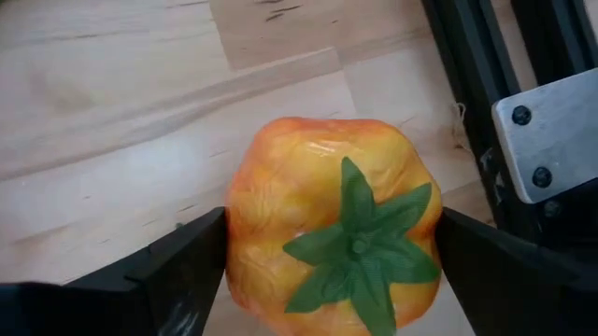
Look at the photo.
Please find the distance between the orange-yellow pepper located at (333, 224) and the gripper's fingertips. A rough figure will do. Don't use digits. two centimetres
